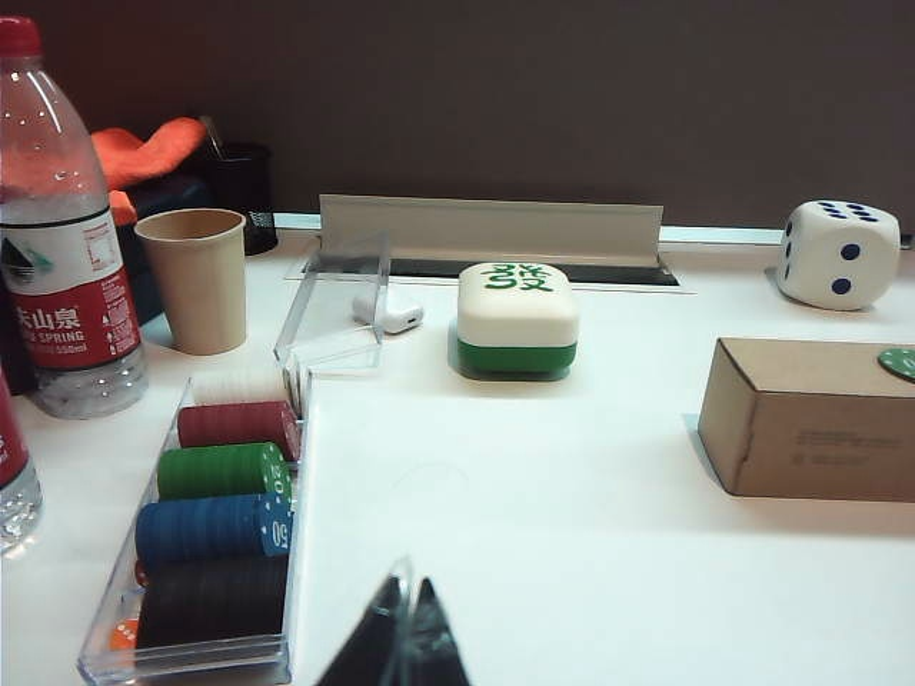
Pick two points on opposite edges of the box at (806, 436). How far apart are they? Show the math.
True span ≈ 8.9 cm
Edges: (805, 496), (810, 342)
Apparent span = √((810 - 805)² + (496 - 342)²) = 154 px
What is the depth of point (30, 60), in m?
0.342
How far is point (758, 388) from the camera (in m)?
0.338
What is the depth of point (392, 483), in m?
0.363
